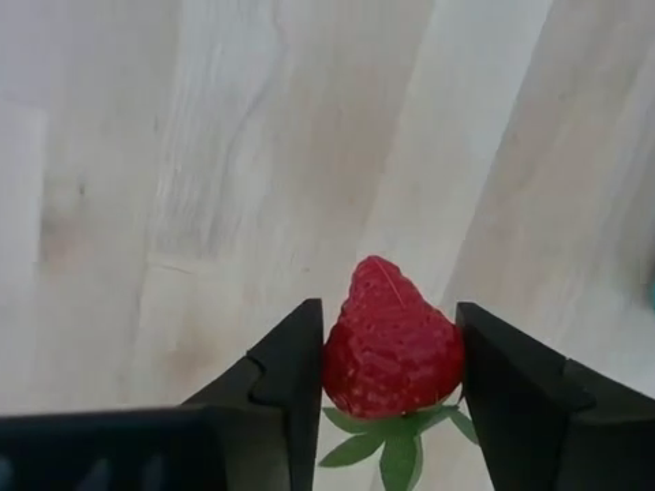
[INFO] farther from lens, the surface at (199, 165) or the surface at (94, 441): The surface at (199, 165).
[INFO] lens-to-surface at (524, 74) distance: 7.0 inches.
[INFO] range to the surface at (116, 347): 8.6 inches.
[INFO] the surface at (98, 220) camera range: 7.8 inches.
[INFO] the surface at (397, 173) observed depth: 7.5 inches.
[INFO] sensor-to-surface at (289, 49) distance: 6.9 inches.
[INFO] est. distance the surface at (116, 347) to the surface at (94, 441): 7.9 inches.
